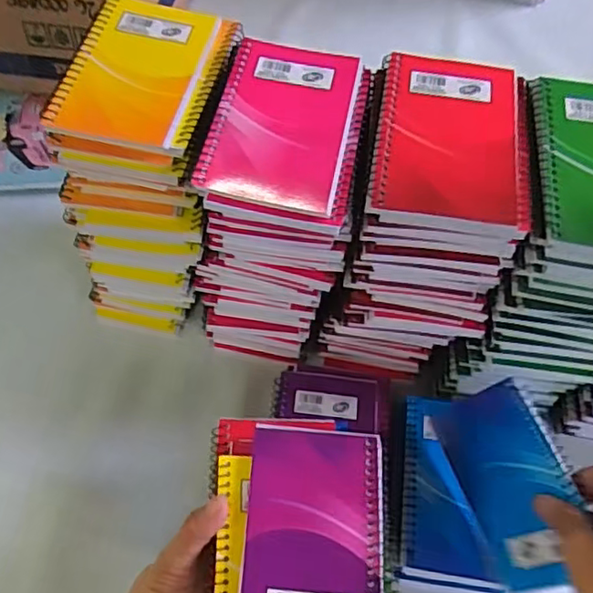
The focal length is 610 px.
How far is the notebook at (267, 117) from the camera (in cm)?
37.9
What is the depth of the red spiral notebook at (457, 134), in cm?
37.1
